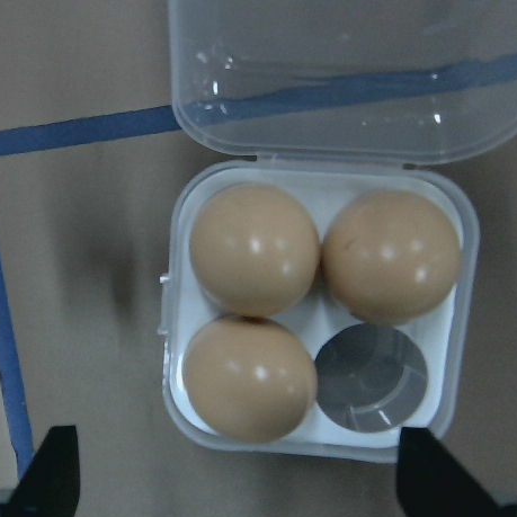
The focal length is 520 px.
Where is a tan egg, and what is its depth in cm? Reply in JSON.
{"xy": [249, 372], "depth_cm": 16.3}
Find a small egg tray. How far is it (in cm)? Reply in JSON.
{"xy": [323, 188], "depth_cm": 17.5}
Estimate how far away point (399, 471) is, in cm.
13.9
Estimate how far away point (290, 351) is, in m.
0.167
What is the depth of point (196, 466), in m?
0.228
